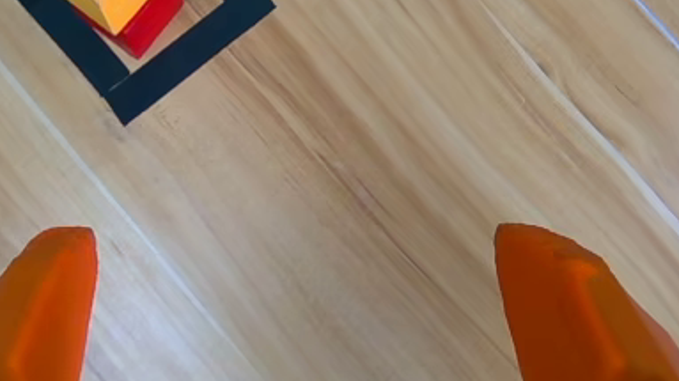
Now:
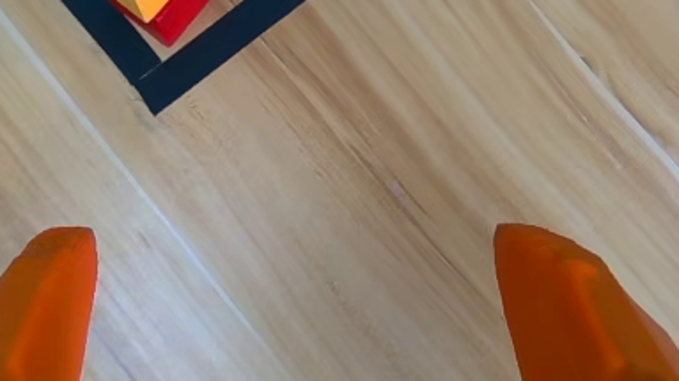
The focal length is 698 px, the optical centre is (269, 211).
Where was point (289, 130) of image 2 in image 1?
[257, 138]
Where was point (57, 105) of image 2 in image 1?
[28, 117]
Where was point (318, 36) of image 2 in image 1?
[283, 46]
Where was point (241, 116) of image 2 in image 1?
[210, 125]
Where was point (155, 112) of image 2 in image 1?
[124, 122]
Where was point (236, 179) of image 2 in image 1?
[206, 187]
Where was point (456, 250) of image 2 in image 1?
[421, 252]
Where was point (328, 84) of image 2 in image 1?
[294, 92]
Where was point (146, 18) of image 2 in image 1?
[114, 31]
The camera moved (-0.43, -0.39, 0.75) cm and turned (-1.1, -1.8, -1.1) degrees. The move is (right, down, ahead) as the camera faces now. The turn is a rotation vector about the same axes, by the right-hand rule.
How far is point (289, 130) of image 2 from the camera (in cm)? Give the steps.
Match in image 1: (257, 138)
Lens distortion: small
Corrected for the turn = (257, 138) rotated by (1.1, 1.8, 1.1) degrees = (280, 124)
Parallax in x = 280 - 289 = -9 px, too small to triangulate
Depth ≈ 35.4 cm
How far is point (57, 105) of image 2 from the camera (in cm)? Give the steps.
Match in image 1: (28, 117)
Lens distortion: small
Corrected for the turn = (28, 117) rotated by (1.1, 1.8, 1.1) degrees = (54, 100)
Parallax in y = 100 - 105 = -5 px, too small to triangulate
Depth ≈ 35.5 cm
